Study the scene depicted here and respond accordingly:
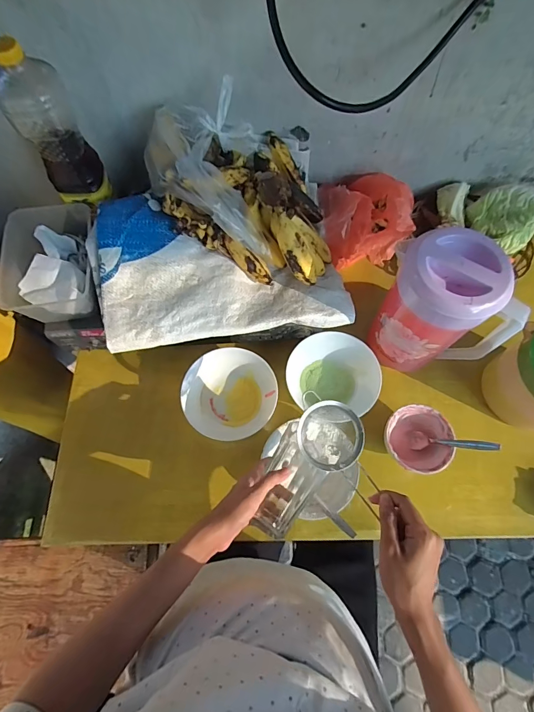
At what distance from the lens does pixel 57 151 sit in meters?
0.481

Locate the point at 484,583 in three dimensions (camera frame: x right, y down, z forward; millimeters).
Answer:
(693, 727, 1168)

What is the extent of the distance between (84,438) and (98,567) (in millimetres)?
341

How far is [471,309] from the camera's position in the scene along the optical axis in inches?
17.61

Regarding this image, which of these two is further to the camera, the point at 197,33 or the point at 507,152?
the point at 507,152

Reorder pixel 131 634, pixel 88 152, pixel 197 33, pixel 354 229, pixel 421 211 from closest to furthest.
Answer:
pixel 131 634 < pixel 197 33 < pixel 88 152 < pixel 354 229 < pixel 421 211

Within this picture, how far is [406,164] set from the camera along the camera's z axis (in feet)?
2.111

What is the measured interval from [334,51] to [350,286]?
1.145 ft

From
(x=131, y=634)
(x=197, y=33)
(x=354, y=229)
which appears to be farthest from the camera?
(x=354, y=229)

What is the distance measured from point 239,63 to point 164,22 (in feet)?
0.331

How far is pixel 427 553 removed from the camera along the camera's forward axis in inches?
13.98

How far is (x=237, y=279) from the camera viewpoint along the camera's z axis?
1.751 ft

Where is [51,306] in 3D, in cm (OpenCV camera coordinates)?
(-31.1, -7.1, 52.8)

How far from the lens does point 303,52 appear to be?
1.562 feet

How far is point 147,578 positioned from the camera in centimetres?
36.1

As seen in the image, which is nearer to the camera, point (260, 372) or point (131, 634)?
point (131, 634)

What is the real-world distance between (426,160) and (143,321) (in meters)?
0.555

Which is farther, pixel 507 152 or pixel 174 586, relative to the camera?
pixel 507 152

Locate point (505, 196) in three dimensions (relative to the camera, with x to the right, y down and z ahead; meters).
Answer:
(0.427, -0.286, 0.656)

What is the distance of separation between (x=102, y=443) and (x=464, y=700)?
1.749ft

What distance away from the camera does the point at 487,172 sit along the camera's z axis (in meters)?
0.674

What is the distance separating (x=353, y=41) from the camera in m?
0.471

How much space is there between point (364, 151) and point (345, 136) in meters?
0.048
